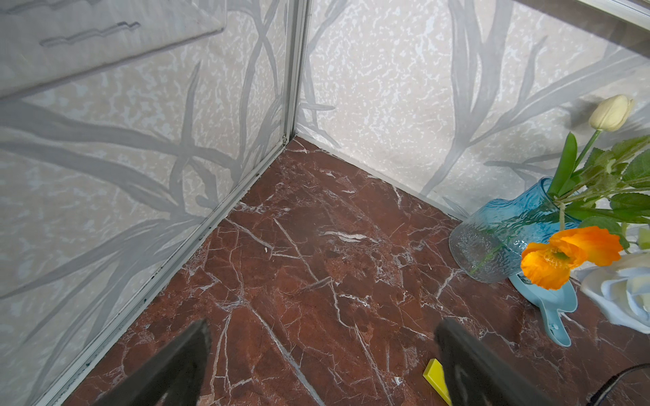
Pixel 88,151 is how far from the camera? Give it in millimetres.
227
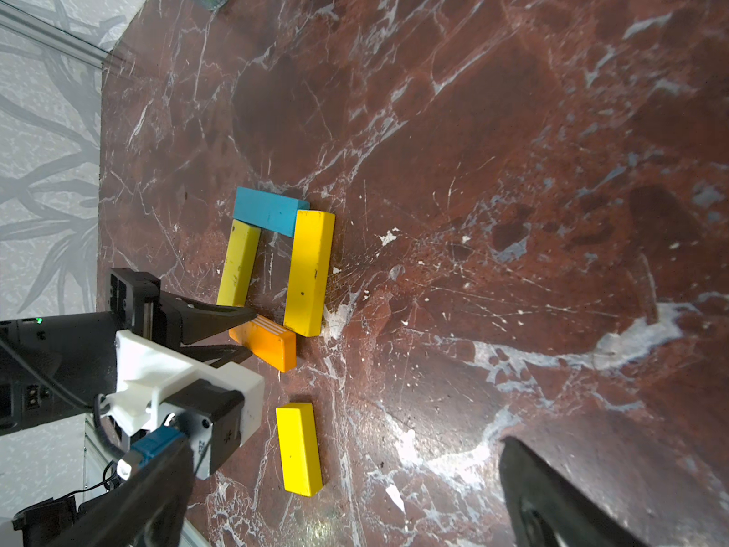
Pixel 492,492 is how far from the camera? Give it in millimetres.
173
